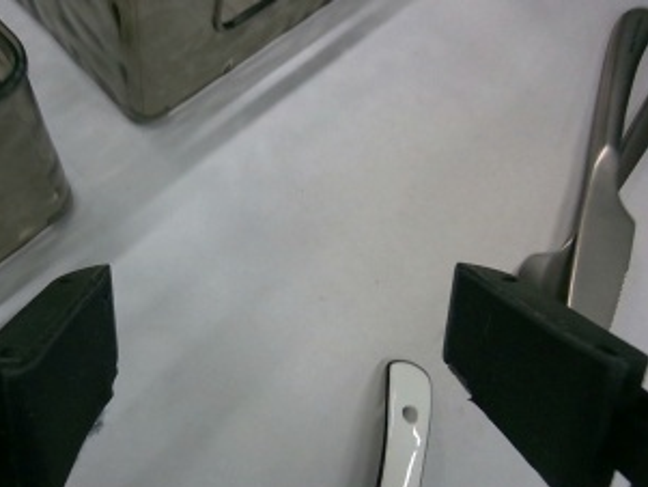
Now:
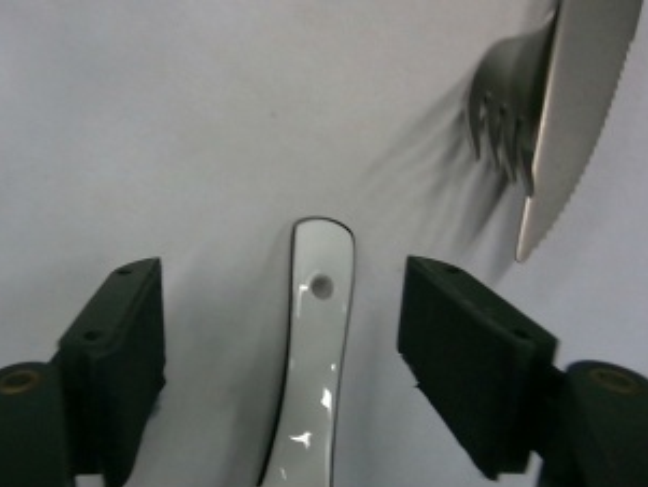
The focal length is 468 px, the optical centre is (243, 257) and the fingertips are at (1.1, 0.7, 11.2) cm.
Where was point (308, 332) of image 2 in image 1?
[398, 449]
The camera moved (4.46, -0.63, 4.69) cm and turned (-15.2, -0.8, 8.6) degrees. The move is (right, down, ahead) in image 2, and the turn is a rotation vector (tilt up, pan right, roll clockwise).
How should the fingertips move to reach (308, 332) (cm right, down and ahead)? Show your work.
Match in image 1: (398, 449)
Lens distortion: small
Without the rotation = (398, 449) rotated by (15.2, 0.8, -8.6) degrees = (412, 293)
Parallax in x = 412 − 308 = 104 px
Pixels from centre = 412 − 243 = 169 px
Depth = (focal length × move right − pixels from centre × move ahead) / parallax = (468 × 4.46 − 169 × 4.69) / 104 = (2087.28 − 792.61) / 104 = 1294.67 / 104 = 12.4 cm
Right of the camera = (x − centre x) × depth / focal length = (308 − 243) × 12.4 / 468 = 1.7 cm
Down from the camera = (y − centre y) × depth / focal length = (332 − 257) × 12.4 / 468 = 2.0 cm
From the fingertips = (right, down, depth) − fingertips = (1.7, 2.0, 12.4) − (1.1, 0.7, 11.2) = (0.6, 1.3, 1.2) cm
Is that point where the fingertips would close? maybe
